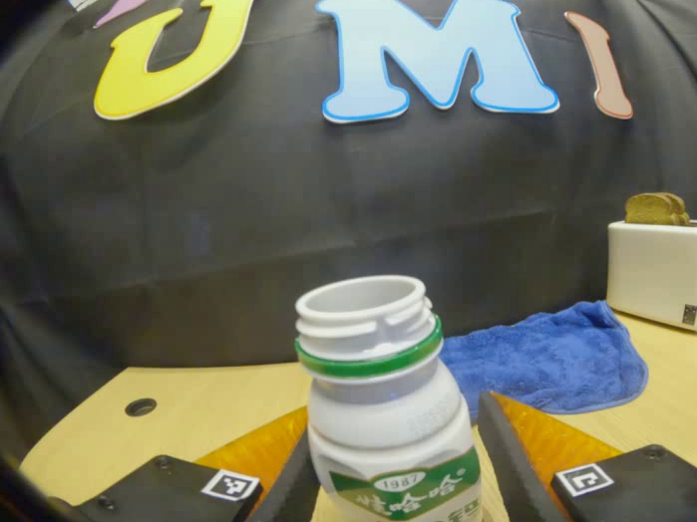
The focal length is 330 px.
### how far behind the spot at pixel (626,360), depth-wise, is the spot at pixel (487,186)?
~17.6 cm

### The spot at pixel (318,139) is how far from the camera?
~40.5 cm

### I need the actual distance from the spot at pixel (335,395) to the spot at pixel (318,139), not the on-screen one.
~39.7 cm

